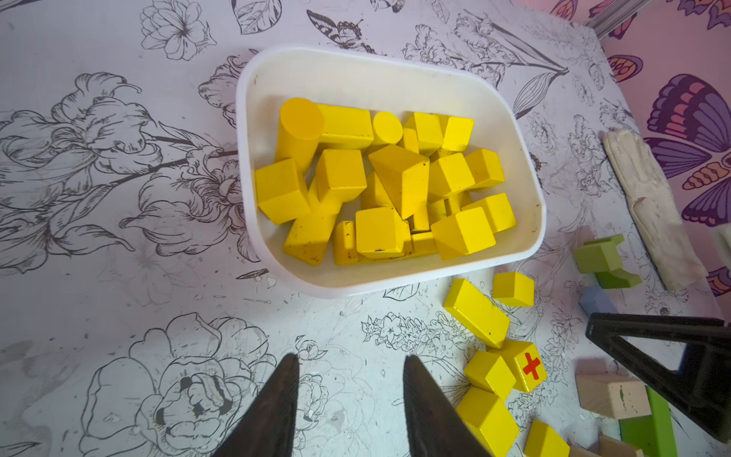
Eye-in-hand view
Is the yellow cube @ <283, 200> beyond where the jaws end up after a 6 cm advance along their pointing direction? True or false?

true

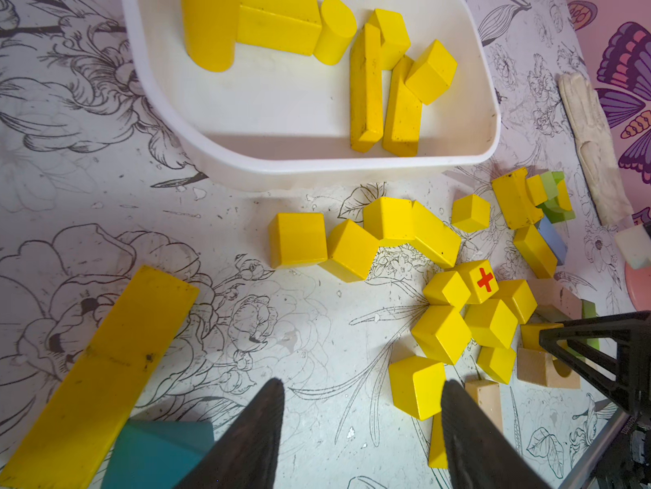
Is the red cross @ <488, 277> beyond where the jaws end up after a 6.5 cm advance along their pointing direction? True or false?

true

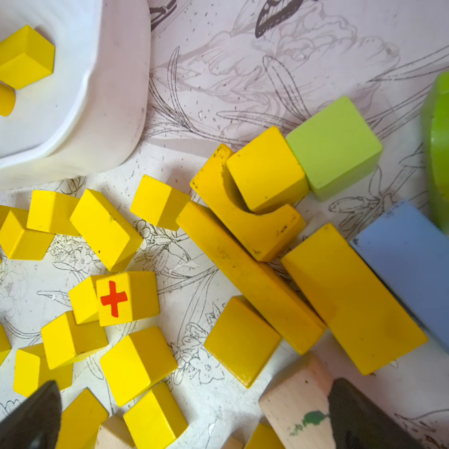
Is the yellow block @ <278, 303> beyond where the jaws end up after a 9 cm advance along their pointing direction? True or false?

false

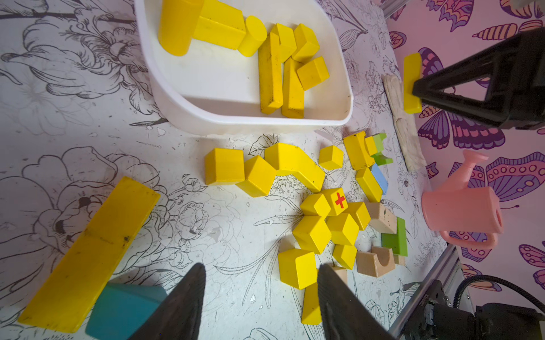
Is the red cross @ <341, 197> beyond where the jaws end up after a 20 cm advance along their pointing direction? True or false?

false

